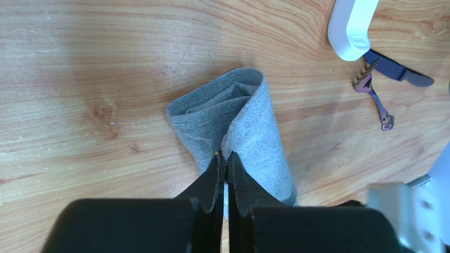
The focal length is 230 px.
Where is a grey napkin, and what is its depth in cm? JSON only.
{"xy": [220, 117], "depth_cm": 15.7}
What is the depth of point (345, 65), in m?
0.238
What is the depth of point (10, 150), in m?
0.130
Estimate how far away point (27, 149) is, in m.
0.134
